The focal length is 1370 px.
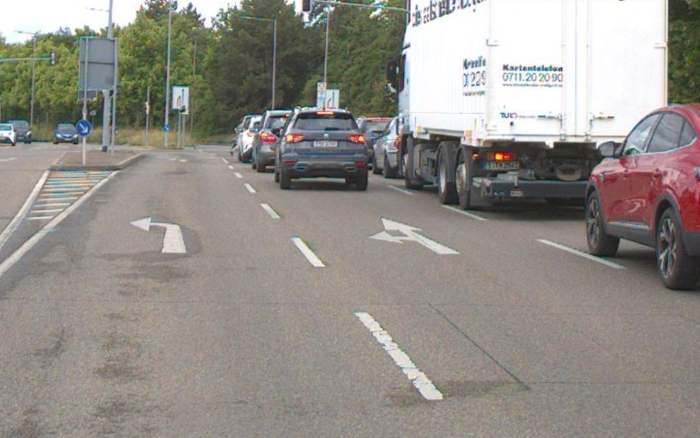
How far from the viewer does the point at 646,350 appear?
352 inches

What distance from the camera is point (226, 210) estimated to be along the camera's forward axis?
20.7 metres

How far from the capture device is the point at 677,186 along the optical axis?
39.2ft

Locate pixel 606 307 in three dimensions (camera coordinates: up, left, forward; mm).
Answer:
(-634, -1940, 10729)

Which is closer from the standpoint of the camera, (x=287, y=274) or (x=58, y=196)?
(x=287, y=274)

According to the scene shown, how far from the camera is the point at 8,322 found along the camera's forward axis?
31.3 ft

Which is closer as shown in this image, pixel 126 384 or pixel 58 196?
pixel 126 384

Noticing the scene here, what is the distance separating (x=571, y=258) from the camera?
14.5 m

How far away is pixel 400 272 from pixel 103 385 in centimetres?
587

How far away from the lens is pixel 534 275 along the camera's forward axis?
12.8 meters

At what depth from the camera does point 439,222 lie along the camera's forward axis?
1882 cm

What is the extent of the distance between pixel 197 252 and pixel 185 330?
16.3 feet

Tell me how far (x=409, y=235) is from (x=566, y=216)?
439 cm

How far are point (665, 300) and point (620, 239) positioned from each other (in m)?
3.45

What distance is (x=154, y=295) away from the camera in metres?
11.0

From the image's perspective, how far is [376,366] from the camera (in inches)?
322

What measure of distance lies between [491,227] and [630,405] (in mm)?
10824

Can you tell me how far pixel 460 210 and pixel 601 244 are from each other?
6.74 metres

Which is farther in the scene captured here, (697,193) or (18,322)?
(697,193)

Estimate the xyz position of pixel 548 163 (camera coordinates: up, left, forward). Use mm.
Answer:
(776, -2837, 19986)

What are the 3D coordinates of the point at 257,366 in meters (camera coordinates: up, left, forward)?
(-0.82, 0.54, 8.09)

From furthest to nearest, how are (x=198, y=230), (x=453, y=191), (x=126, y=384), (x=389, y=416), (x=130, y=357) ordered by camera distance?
(x=453, y=191) → (x=198, y=230) → (x=130, y=357) → (x=126, y=384) → (x=389, y=416)

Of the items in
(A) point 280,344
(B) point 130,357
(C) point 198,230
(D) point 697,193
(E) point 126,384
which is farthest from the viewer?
(C) point 198,230
